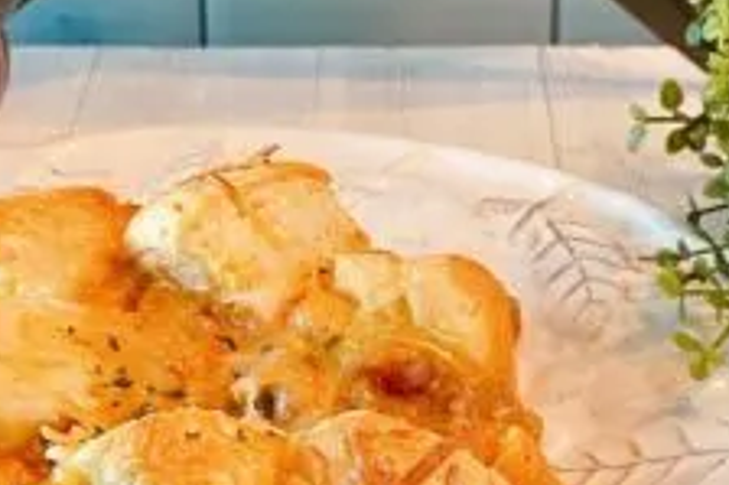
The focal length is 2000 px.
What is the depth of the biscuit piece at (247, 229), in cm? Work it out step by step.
Edges: (159, 276), (323, 168)
Actual size ≈ 5.7 cm
Size in the image = √((323 - 159)² + (276 - 168)²) = 196 px
Depth = focal length × actual size / size in the image = 2000 × 5.7 / 196 = 58.2 cm
